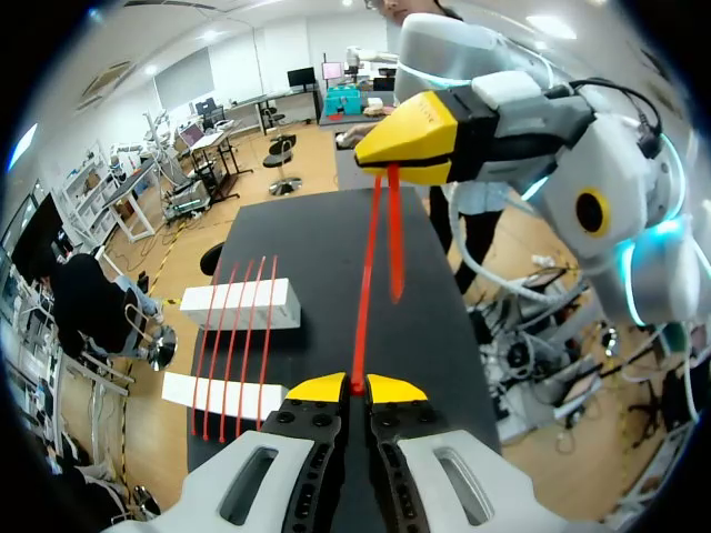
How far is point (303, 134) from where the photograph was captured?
3440 millimetres

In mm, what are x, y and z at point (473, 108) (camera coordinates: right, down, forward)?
(49, -72, 74)

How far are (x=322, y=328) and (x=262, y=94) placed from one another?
522.4 cm

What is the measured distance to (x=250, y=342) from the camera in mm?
493

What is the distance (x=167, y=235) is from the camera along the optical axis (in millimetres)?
2060

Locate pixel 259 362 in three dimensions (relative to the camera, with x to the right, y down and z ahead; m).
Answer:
(-0.225, 0.196, 0.463)

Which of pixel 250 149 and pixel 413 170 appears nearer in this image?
pixel 413 170

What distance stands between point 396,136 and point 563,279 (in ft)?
6.413

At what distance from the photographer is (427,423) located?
6.1 cm

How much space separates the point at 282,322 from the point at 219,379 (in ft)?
0.693

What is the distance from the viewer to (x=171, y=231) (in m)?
2.098

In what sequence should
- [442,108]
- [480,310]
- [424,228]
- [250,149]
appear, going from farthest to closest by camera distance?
[250,149]
[480,310]
[424,228]
[442,108]

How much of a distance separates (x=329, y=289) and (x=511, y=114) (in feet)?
1.783

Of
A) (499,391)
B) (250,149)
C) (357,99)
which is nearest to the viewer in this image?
(499,391)

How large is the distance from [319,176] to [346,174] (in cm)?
84.6

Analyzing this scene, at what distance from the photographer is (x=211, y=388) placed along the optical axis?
0.324 meters

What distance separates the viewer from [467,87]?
0.076 meters

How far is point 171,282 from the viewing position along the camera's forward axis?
1.641 metres

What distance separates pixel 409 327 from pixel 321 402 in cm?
46.0

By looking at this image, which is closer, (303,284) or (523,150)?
(523,150)

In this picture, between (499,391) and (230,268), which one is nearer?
(230,268)

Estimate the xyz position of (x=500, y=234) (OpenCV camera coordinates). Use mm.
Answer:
(1211, -346, 1771)

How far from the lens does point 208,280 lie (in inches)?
65.01
